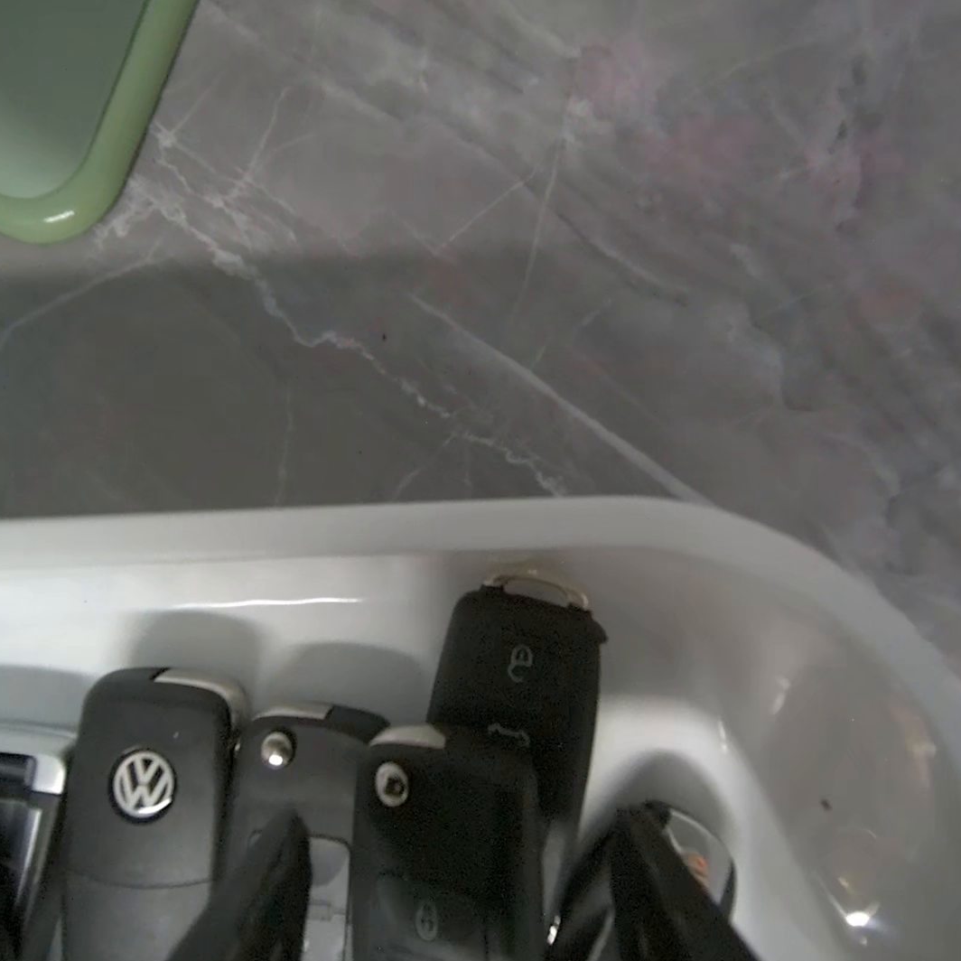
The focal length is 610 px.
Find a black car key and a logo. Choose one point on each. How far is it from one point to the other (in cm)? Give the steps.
Black car key: pixel (446, 815), depth ~ 10.9 cm
Logo: pixel (145, 773), depth ~ 12.3 cm
Gap across the image ~ 6.1 cm
Depth gap = 12.3 - 10.9 = 1.4 cm
Total distance = sqrt(gap across the image**2 + depth gap**2) = sqrt(6.1**2 + 1.4**2) = 6.3 cm
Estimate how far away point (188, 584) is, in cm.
13.6
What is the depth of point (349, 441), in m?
0.141
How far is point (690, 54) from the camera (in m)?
0.142
